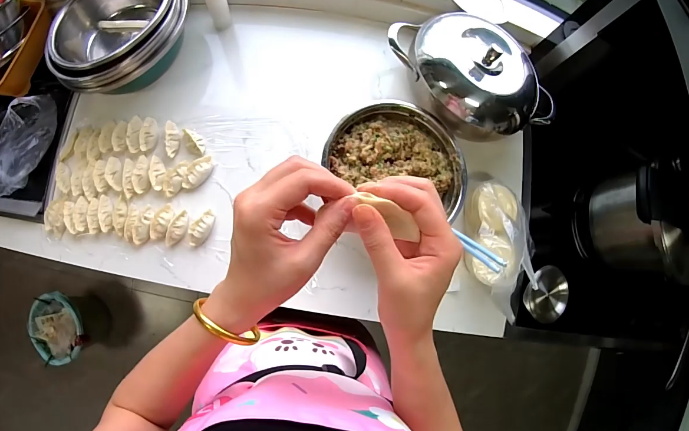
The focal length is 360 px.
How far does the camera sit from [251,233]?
22.7 cm

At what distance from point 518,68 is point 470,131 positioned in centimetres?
15.0

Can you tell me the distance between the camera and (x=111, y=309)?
113.4 cm

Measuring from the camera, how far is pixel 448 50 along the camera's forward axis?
55.5 cm

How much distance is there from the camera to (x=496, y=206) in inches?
22.06

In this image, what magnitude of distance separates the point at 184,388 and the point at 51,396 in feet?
5.395

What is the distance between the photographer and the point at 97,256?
1.771ft

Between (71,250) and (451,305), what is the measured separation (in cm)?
71.3

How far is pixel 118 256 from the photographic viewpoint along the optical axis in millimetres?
547

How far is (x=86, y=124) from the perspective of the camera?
0.579 metres

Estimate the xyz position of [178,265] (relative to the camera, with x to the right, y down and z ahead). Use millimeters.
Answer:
(-283, 82, 569)

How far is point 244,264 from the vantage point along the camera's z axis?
0.239m

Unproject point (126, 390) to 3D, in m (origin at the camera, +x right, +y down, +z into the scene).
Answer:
(-0.211, 0.170, 0.278)

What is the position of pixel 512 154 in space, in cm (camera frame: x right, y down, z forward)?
(34.2, -13.0, 67.4)

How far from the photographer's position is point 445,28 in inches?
22.20

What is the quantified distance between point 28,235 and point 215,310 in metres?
0.588
